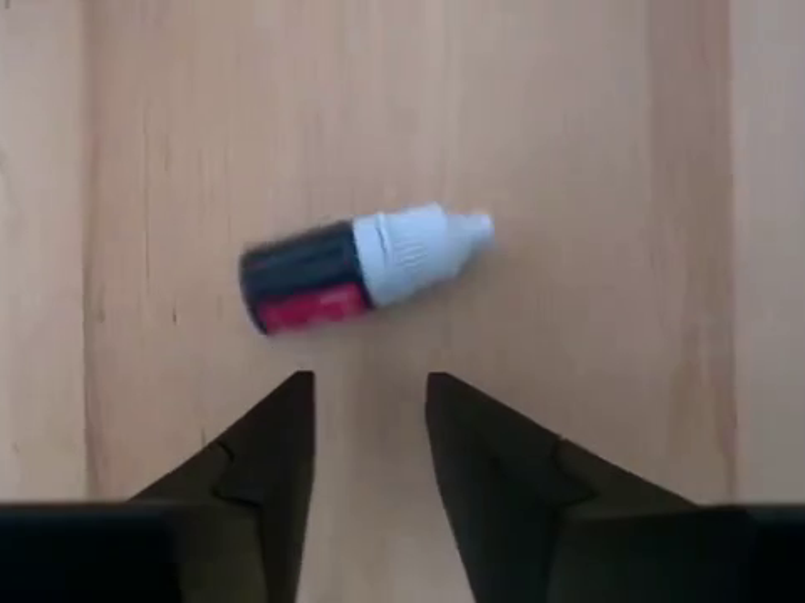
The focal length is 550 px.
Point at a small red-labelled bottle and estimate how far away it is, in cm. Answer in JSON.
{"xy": [344, 268], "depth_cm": 10.2}
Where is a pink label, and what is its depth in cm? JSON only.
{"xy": [332, 304], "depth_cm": 10.5}
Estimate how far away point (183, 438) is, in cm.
12.7
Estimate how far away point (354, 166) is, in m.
0.12
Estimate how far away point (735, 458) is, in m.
0.10
